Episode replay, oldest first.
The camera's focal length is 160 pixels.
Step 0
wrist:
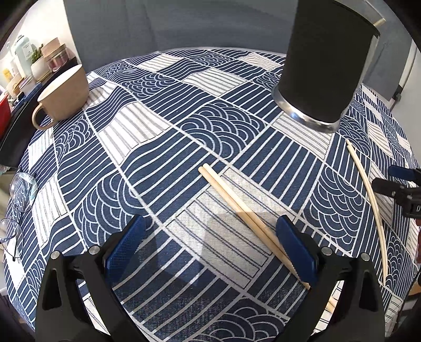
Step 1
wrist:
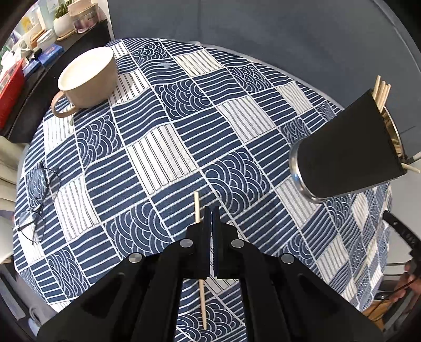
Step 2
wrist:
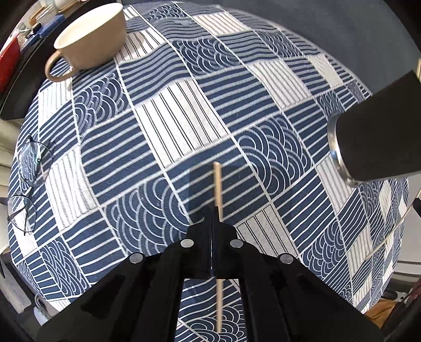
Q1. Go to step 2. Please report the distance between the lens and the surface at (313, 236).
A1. around 0.148 m

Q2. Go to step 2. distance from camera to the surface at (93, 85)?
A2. around 0.141 m

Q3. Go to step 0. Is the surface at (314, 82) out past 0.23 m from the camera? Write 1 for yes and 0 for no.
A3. 0

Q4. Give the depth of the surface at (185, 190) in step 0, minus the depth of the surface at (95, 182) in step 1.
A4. -0.043 m

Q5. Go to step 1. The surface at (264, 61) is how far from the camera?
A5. around 0.290 m

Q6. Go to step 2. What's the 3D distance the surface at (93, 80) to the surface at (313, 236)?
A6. around 0.330 m

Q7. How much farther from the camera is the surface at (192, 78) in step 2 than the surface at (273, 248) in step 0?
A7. 0.051 m

